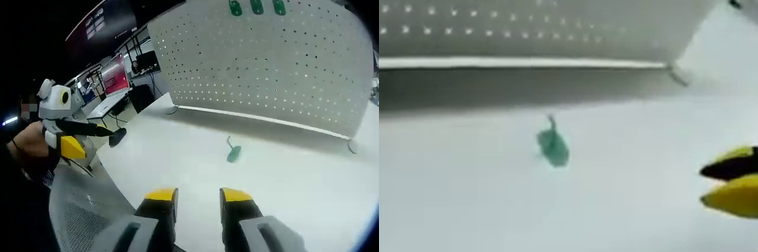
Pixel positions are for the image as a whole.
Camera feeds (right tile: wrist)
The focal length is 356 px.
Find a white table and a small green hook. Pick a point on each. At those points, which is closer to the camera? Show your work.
White table: at (381, 216), depth ≈ 25.6 cm
Small green hook: at (551, 144), depth ≈ 38.1 cm
Comparison: 25.6 < 38.1
Closer to the camera: white table
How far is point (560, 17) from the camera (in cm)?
45.9
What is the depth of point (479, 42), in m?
0.430
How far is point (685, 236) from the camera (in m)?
0.349
